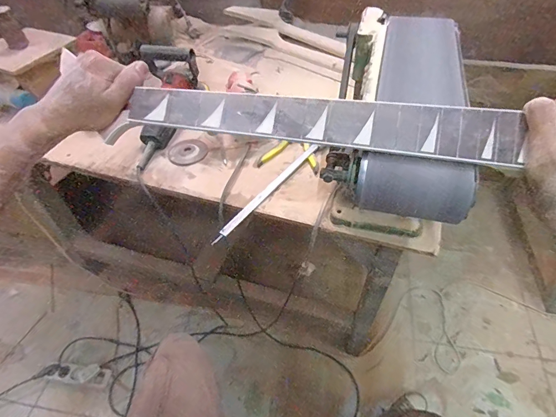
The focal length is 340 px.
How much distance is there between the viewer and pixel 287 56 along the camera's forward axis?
3.444 ft

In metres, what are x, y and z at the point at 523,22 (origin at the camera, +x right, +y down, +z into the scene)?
(0.759, -0.574, 1.057)

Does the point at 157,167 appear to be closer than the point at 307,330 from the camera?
Yes

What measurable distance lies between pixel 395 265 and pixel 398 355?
33.4 cm

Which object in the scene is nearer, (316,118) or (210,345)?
(316,118)

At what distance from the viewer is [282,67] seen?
1018 millimetres

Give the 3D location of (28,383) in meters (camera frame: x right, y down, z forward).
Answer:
(-0.818, 0.573, 1.123)

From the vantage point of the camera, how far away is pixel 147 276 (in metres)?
1.355

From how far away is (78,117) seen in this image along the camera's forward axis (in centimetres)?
39.2

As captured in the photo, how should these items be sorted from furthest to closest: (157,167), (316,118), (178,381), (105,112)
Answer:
(157,167), (178,381), (105,112), (316,118)

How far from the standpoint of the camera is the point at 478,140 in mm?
330

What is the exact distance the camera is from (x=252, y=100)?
376 mm

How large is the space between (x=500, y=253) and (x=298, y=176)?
1072 mm

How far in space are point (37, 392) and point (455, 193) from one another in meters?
1.370

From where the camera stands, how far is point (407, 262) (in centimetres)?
134.7

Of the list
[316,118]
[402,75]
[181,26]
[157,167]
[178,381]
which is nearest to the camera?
[316,118]

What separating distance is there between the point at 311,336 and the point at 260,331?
0.176 m

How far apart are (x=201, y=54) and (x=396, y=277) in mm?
1056

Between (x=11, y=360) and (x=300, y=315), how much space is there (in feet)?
3.385

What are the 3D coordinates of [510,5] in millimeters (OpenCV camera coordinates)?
(700, -609, 1028)

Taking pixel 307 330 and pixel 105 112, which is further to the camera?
pixel 307 330

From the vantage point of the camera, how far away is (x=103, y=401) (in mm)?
1085

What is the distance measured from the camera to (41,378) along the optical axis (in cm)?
112.9
